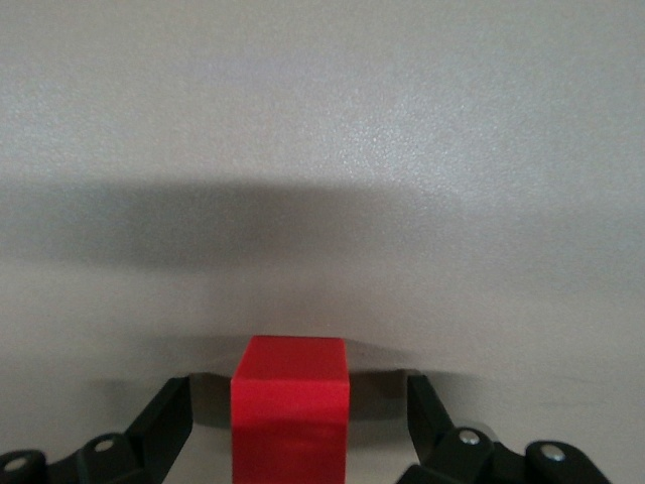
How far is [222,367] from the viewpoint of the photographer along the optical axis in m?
0.14

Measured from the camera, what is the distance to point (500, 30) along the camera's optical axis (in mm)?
126

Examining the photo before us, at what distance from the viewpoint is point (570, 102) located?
0.13 m

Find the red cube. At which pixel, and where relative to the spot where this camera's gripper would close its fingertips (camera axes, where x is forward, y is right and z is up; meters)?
[290, 409], offset (-0.049, 0.001, 0.011)

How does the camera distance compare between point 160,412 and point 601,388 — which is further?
point 601,388

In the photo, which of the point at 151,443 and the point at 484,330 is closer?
the point at 151,443

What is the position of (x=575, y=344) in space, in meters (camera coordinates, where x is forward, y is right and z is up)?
(0.142, 0.092, -0.037)

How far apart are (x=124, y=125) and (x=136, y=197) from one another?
0.02 metres

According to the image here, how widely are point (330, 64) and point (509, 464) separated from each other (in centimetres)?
12.8

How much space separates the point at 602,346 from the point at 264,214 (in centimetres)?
13.2

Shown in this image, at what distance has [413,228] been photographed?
13.6cm

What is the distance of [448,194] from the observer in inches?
5.28

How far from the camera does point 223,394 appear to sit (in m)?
0.15

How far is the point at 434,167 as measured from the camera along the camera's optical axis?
13.3cm

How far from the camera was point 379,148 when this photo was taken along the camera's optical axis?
132 mm

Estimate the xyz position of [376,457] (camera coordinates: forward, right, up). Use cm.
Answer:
(15.0, 2.0, -8.3)

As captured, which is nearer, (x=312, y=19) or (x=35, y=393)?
(x=312, y=19)

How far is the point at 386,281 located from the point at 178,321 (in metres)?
0.08
